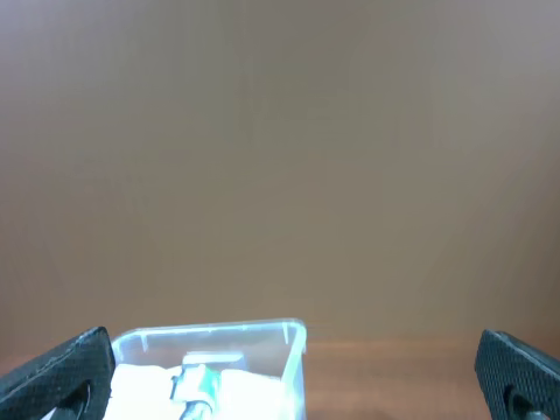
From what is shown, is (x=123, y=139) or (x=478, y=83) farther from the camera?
(x=123, y=139)

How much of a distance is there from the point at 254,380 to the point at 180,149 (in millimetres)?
383

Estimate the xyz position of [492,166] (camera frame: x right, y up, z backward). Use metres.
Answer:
(0.320, 0.066, -0.546)

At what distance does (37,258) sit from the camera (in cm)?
78.3

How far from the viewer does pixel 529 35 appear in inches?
19.35

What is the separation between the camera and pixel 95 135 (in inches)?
26.54

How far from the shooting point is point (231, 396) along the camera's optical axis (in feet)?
1.46

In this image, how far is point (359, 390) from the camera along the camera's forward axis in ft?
1.78

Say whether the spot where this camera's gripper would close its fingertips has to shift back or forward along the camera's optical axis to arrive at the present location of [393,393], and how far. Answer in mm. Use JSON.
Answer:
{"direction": "forward", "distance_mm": 426}

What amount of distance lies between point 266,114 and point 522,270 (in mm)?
476

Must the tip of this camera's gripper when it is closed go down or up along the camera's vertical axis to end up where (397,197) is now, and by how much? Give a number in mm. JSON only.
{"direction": "up", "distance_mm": 54}

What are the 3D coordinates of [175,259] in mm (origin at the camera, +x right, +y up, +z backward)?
(-191, -92, -713)

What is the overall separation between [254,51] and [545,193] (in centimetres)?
48.7

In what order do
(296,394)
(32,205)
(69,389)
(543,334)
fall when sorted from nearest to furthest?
1. (69,389)
2. (296,394)
3. (543,334)
4. (32,205)

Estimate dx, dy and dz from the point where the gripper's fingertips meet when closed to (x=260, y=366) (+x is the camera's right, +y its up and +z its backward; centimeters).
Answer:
(-3.1, -17.8, -41.9)

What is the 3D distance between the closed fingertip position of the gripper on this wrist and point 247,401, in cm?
39.2

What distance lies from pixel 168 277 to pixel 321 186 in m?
0.34

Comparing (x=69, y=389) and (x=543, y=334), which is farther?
(x=543, y=334)

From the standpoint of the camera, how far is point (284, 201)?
0.63 metres

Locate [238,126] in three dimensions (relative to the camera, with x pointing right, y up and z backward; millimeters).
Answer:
(-65, 134, -615)

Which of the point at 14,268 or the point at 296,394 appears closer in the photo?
the point at 296,394

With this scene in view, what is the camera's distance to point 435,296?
2.037ft

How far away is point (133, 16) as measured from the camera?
0.60 meters

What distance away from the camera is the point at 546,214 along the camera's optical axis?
54.6cm

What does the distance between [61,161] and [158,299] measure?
0.31 meters

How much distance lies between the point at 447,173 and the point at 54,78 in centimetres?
66.6

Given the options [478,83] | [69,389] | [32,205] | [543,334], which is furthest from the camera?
[32,205]
